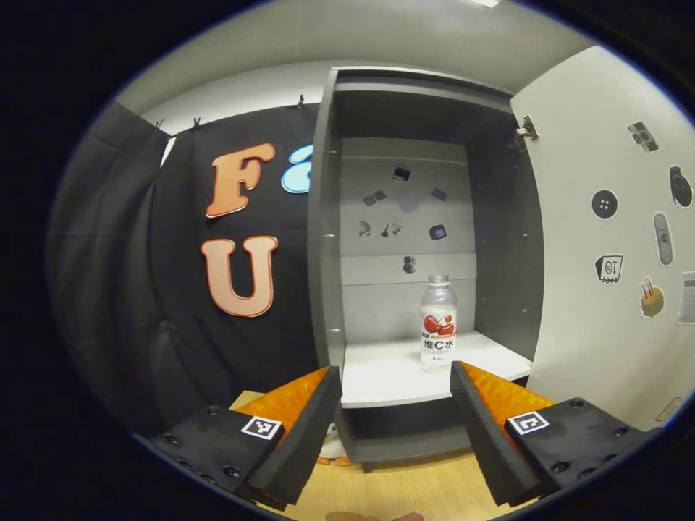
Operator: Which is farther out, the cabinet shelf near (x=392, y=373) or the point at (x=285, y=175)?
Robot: The point at (x=285, y=175) is more distant.
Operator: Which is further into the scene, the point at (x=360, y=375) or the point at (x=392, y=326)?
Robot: It would be the point at (x=392, y=326).
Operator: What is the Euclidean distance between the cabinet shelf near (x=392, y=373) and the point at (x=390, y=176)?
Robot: Just about 52.4 cm.
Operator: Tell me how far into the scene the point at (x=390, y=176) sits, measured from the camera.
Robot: Maybe 57.0 cm.
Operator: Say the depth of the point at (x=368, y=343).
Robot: Depth: 55.3 cm.
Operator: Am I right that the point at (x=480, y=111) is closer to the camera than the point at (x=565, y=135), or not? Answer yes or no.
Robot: No.
